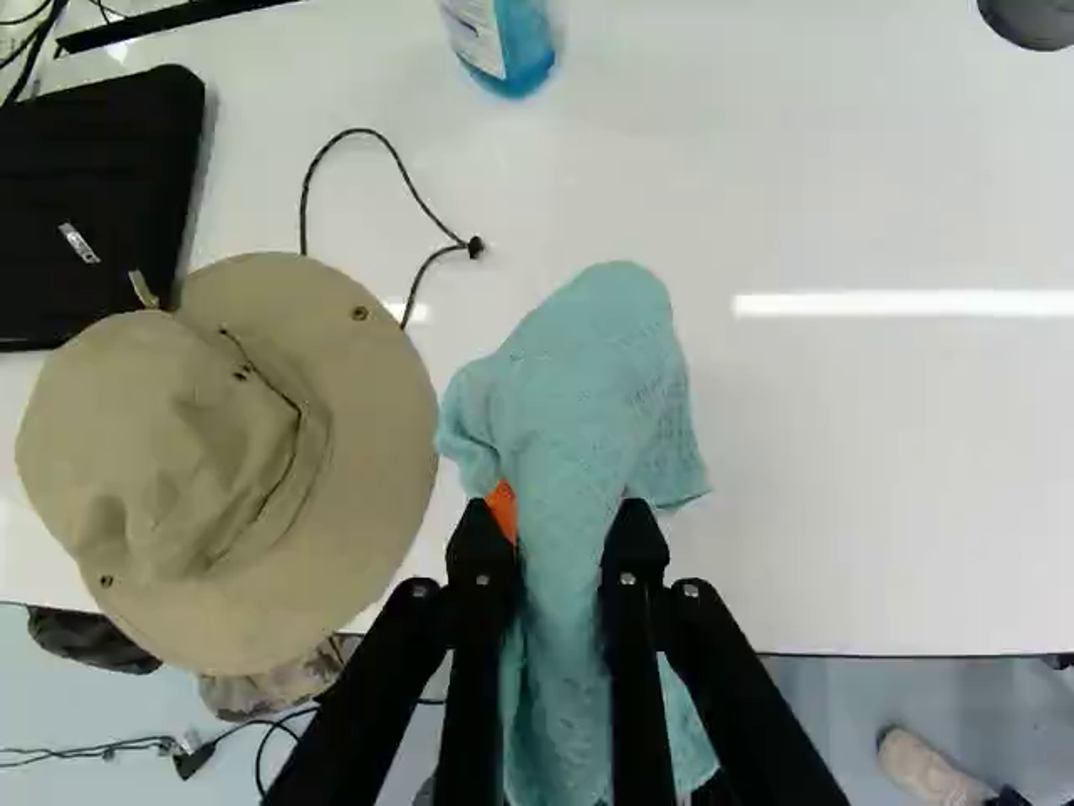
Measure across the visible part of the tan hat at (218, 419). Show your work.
True size ≈ 24.2 cm
Endpoints: (147, 311), (350, 618)
Size in the image = √((350 - 147)² + (618 - 311)²) = 368 px
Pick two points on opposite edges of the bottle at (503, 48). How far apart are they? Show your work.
True size ≈ 8.2 cm
Endpoints: (453, 48), (552, 48)
Size in the image = 552 - 453 = 99 px
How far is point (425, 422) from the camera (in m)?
0.300
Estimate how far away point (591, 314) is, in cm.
13.2
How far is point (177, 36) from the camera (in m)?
0.408
